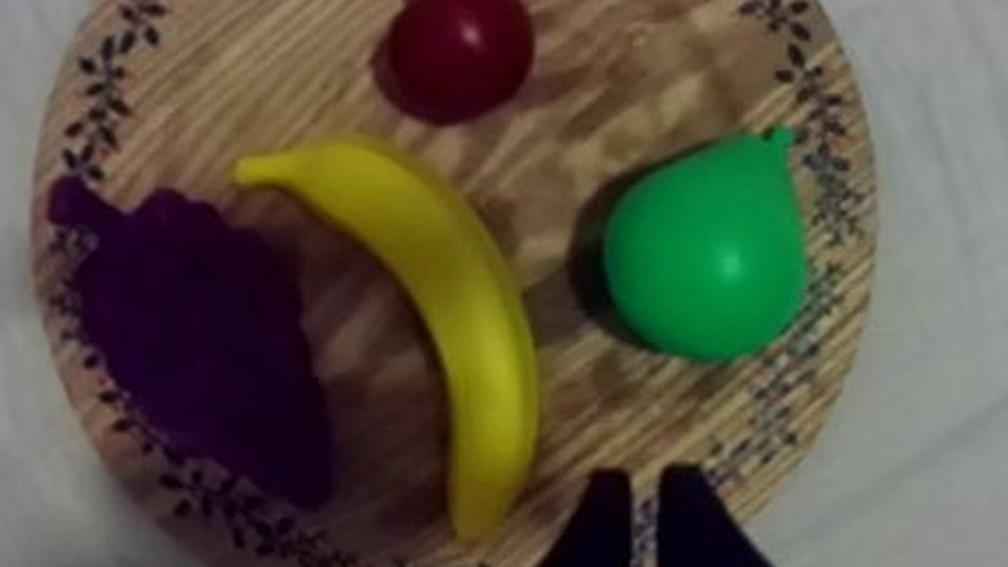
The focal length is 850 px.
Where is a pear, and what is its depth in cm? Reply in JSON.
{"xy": [703, 251], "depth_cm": 26.0}
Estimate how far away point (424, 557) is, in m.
0.299
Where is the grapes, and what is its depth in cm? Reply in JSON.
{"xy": [195, 339], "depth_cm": 23.2}
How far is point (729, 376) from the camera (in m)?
0.322
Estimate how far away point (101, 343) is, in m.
0.226
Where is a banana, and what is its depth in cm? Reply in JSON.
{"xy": [450, 299], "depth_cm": 26.6}
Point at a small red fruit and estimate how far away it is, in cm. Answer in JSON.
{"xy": [459, 46], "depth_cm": 25.2}
